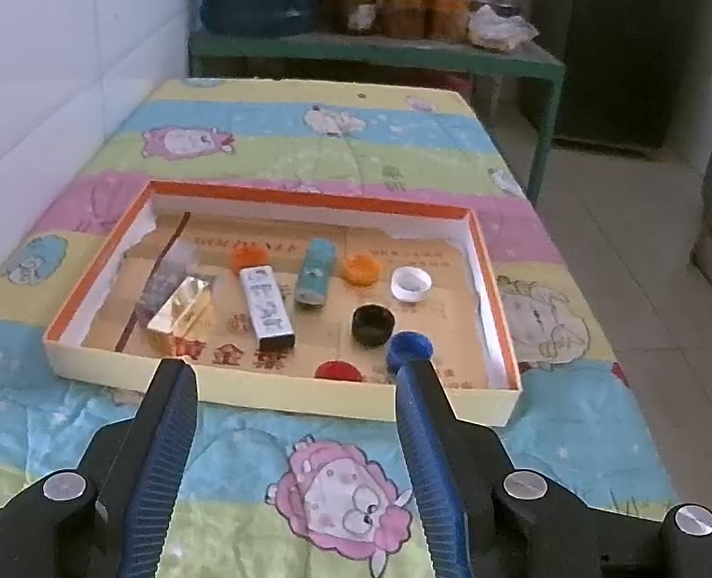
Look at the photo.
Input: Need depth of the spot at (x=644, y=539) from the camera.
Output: 0.074 meters.
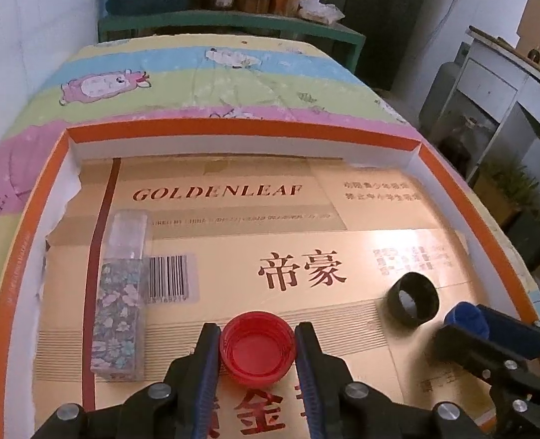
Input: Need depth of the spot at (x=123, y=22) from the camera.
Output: 0.649 meters.
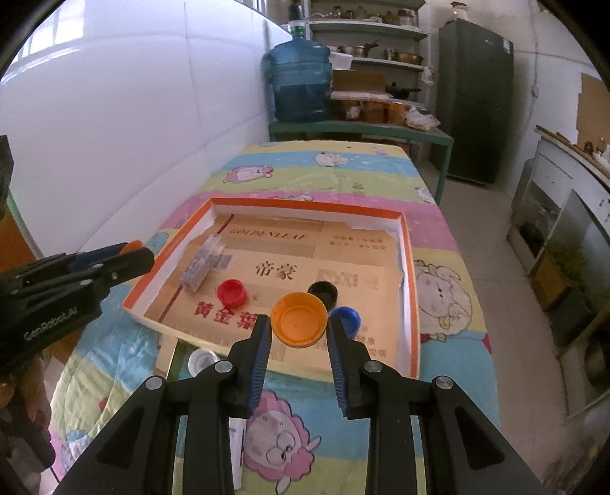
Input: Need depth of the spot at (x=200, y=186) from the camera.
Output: 0.489 meters.
